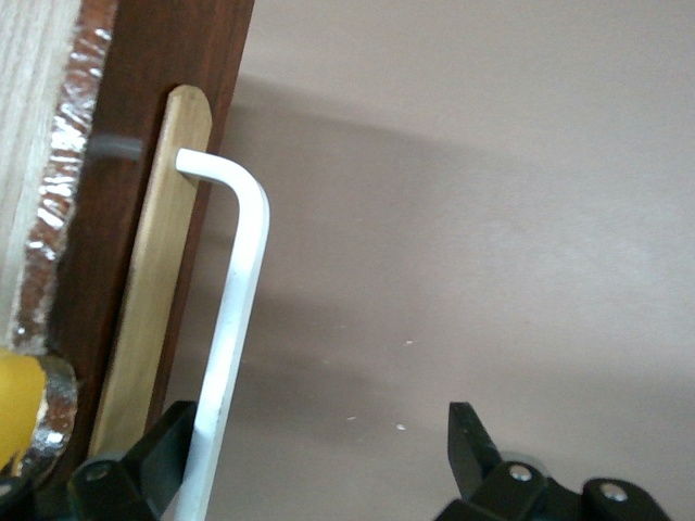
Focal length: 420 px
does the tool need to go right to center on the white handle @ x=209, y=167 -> nope
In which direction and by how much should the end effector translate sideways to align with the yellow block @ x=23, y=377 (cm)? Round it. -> left by 7 centimeters
